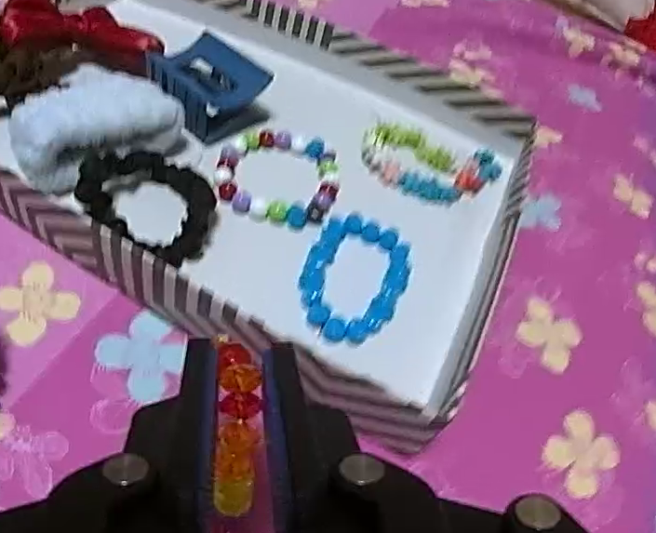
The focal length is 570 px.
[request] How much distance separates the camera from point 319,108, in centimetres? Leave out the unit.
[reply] 34.8
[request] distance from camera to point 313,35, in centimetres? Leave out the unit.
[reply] 36.2
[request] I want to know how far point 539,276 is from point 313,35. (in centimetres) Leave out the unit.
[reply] 21.3
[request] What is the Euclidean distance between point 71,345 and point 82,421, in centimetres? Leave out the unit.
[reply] 3.5
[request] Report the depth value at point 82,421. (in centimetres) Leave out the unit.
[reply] 19.1
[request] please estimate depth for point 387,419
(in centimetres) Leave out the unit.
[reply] 19.9
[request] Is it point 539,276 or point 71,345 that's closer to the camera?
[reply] point 71,345
